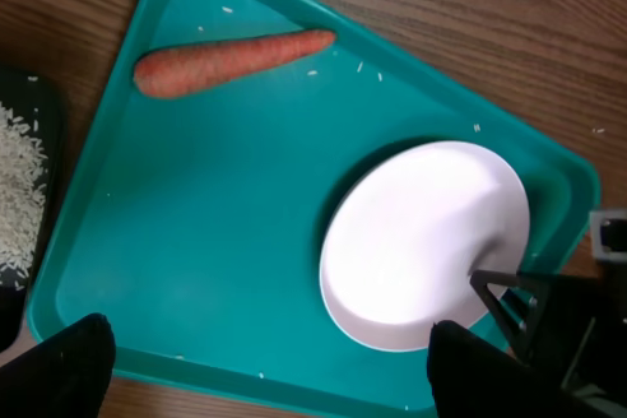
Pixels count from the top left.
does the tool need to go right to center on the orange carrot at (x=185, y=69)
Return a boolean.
false
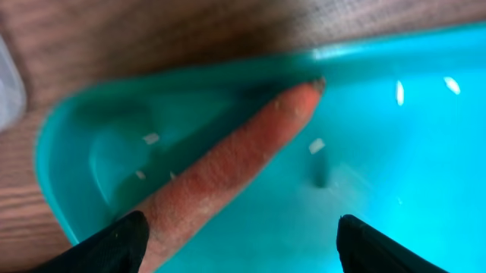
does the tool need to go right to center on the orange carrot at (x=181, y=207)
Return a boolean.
false
